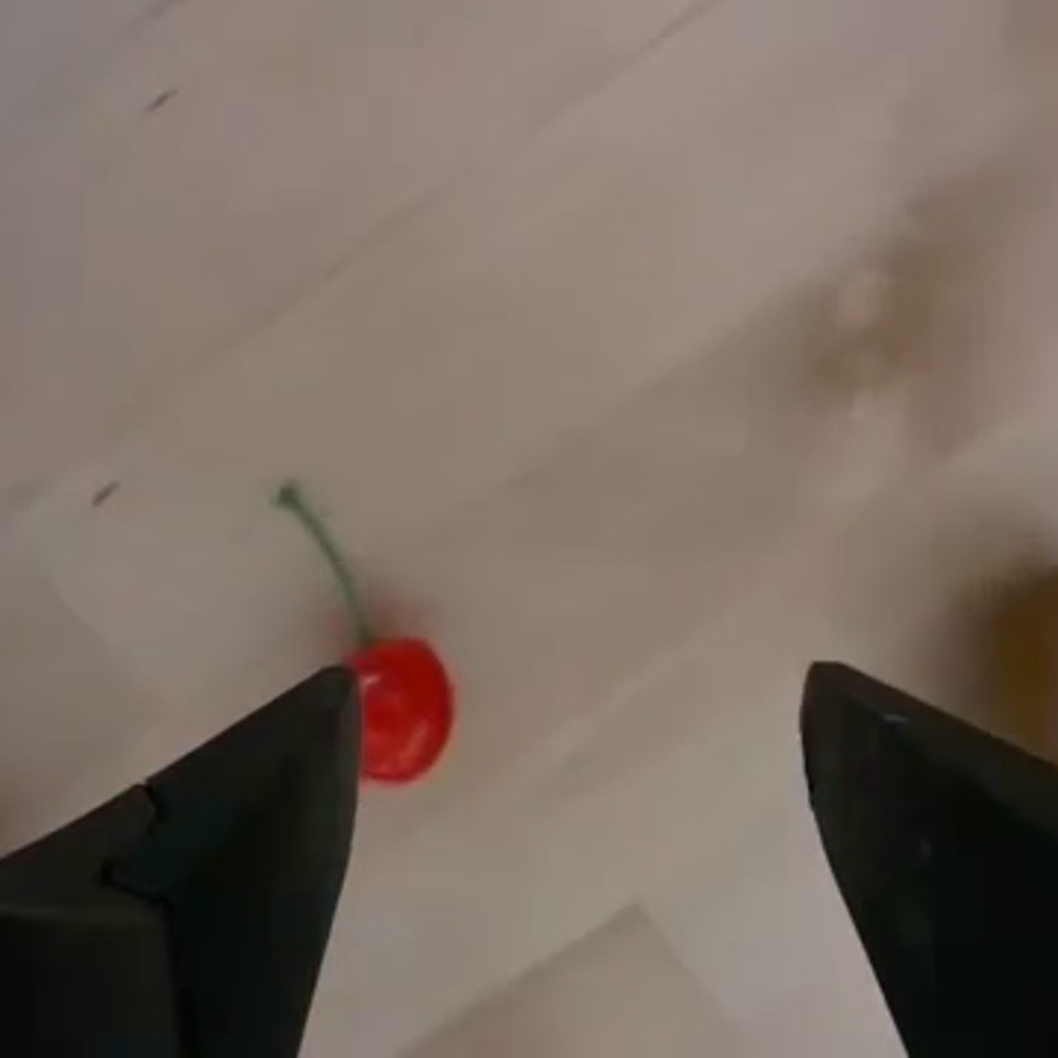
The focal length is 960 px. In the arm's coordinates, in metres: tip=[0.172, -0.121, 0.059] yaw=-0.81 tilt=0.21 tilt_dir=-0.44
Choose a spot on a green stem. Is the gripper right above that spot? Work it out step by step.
Green stem: at (289, 501)
Going straight down, the gripper lands at: (455, 545)
Error right in the picture ≈ -0.029 m
Error up in the picture ≈ 0.010 m
Picture right, in the arm's axes = (cos(yaw), sin(yaw)) = (cos(-0.81), sin(-0.81)) = (0.689, -0.724)
Picture up, in the arm's axes = (-sin(yaw), cos(yaw)) = (0.724, 0.689)
Move = error right × picture right + error up × picture up = -0.029 × (0.689, -0.724) + 0.010 × (0.724, 0.689) = (-0.013, 0.028) m
Target = tip + move = (0.172, -0.121) + (-0.013, 0.028) = (0.159, -0.093) m
Length of the move = √((-0.013)² + 0.028²) = 0.031 m
Lined up (within 0.02 m)? 0.031 ≥ 0.02, so no
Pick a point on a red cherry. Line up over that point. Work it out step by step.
Red cherry: at (407, 692)
Going straight down, the gripper lands at: (455, 545)
Error right in the picture ≈ -0.011 m
Error up in the picture ≈ -0.023 m
Picture right, in the arm's axes = (cos(yaw), sin(yaw)) = (cos(-0.81), sin(-0.81)) = (0.689, -0.724)
Picture up, in the arm's axes = (-sin(yaw), cos(yaw)) = (0.724, 0.689)
Move = error right × picture right + error up × picture up = -0.011 × (0.689, -0.724) + (-0.023) × (0.724, 0.689) = (-0.024, -0.008) m
Target = tip + move = (0.172, -0.121) + (-0.024, -0.008) = (0.148, -0.129) m
Length of the move = √((-0.024)² + (-0.008)²) = 0.025 m
Already lined up (within 0.02 m)? 0.025 ≥ 0.02, so no
